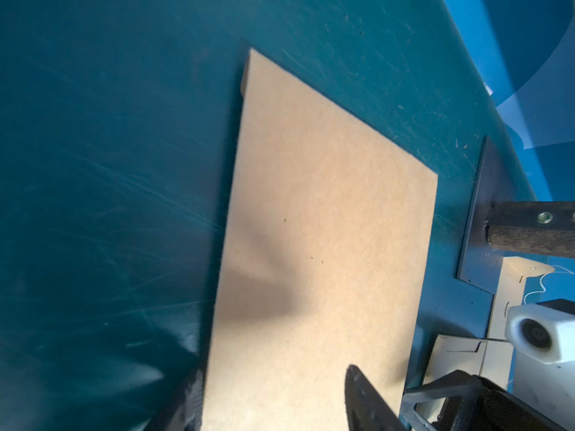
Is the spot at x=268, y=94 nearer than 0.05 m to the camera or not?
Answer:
No.
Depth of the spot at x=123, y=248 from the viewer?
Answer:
0.074 m.
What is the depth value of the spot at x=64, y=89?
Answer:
0.065 m.
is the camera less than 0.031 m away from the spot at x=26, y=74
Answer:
No.
